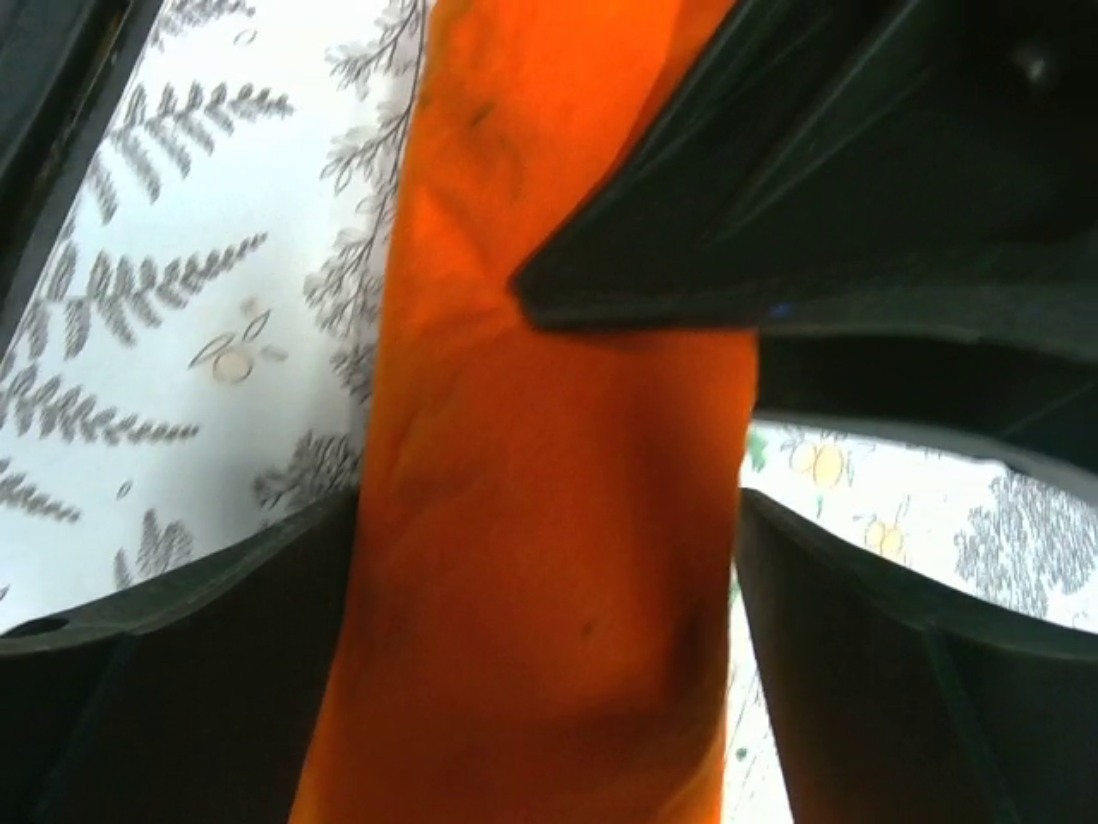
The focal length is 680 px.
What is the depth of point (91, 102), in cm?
13.1
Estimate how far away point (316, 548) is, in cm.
12.3
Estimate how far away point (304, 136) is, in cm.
14.4
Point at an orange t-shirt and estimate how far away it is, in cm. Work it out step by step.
Position in the image: (532, 665)
Endpoints: (375, 400), (746, 431)
Apparent size = sqrt((746 - 375)^2 + (431 - 400)^2) = 372 px
True size ≈ 7.0 cm
Depth = focal length * true size / apparent size = 680 * 7.0 / 372 = 12.8 cm
